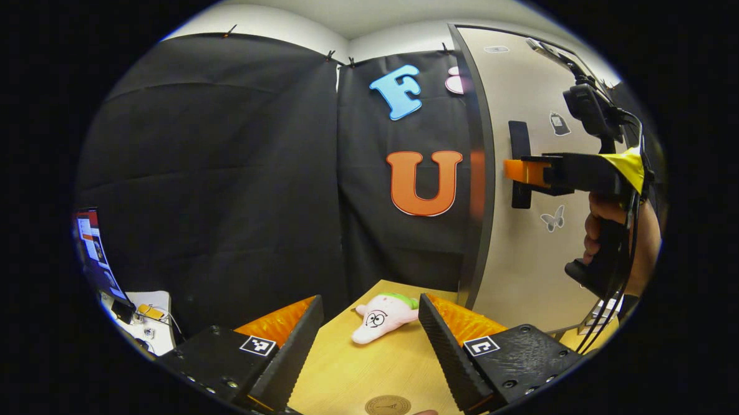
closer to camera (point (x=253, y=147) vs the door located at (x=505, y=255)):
door located at (x=505, y=255)
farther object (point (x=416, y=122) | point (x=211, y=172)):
point (x=416, y=122)
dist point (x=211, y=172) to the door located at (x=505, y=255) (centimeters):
92.9
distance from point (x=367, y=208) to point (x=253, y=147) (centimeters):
60.7
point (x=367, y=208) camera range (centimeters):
94.5
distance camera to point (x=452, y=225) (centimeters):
77.8
